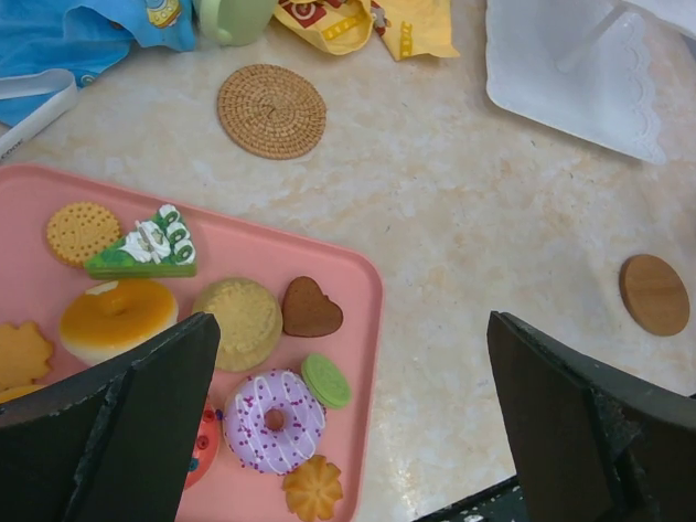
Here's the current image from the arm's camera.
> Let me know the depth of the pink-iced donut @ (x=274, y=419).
31.9 centimeters
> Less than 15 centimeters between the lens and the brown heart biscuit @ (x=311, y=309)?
nope
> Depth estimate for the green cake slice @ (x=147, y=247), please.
31.9 centimeters
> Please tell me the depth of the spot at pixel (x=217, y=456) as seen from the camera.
32.3 centimeters
